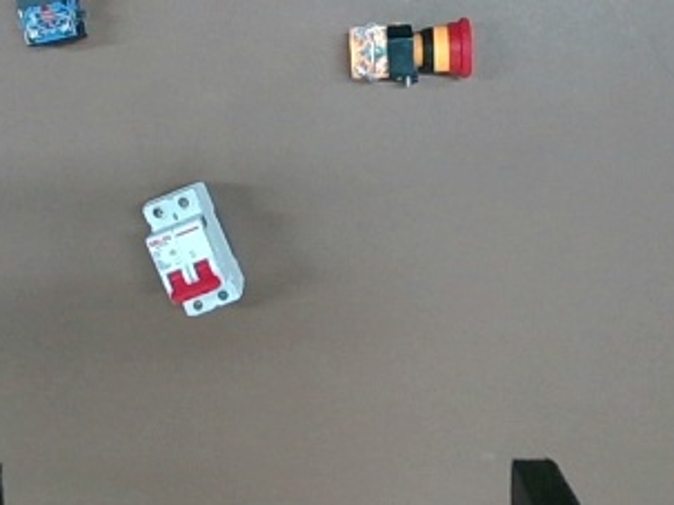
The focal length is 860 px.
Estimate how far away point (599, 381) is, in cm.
58.7
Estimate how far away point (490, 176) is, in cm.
57.3
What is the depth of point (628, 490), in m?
0.596
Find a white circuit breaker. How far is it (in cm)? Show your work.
Position in the image: (192, 250)
Edge pixels: (167, 195), (215, 310)
Apparent span = sqrt((215 - 167)**2 + (310 - 195)**2) = 125 px
True span ~ 7.8 cm
Depth = focal length * true span / apparent span = 860 * 7.8 / 125 = 53.7 cm
